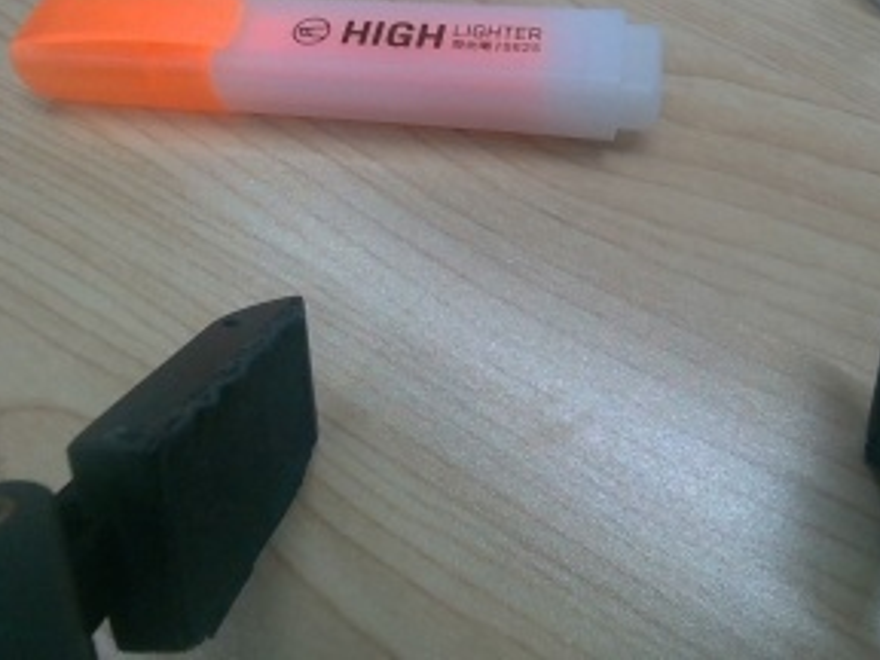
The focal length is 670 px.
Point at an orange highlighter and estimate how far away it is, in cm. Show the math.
Pixel: (331, 56)
Edges: (17, 38), (660, 78)
Size in the image = √((660 - 17)² + (78 - 38)²) = 644 px
Actual size ≈ 12.0 cm
Depth = focal length · actual size / size in the image = 670 · 12.0 / 644 = 12.5 cm
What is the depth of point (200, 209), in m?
0.120
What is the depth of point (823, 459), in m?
0.098
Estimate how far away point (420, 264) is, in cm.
11.5
